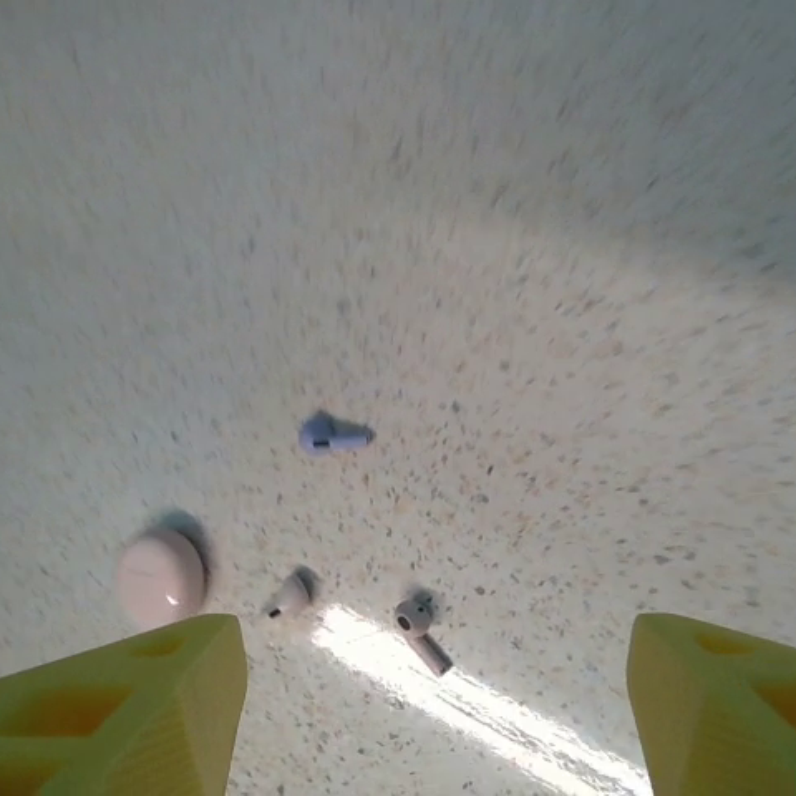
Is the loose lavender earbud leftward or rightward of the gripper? The lateral correction needed for the loose lavender earbud is to the left.
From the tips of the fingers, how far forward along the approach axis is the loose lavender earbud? The forward distance from the fingertips along the tool axis to the loose lavender earbud is 18.2 cm.
